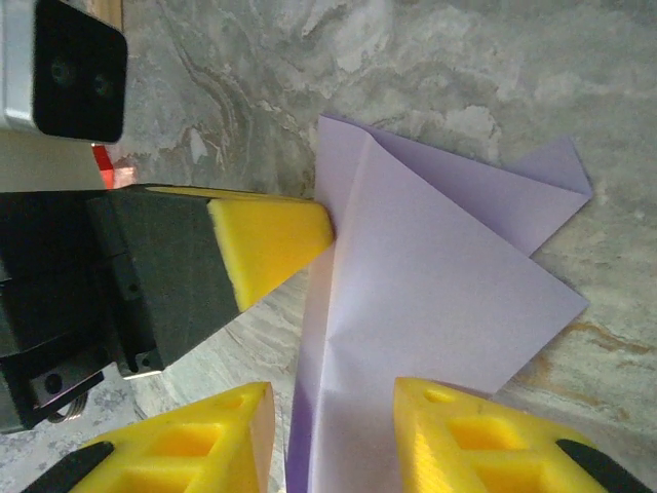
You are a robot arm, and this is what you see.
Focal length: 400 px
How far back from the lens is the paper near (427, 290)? 3.8 inches
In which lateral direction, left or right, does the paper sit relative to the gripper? Right
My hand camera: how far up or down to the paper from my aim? Up 0.8 inches
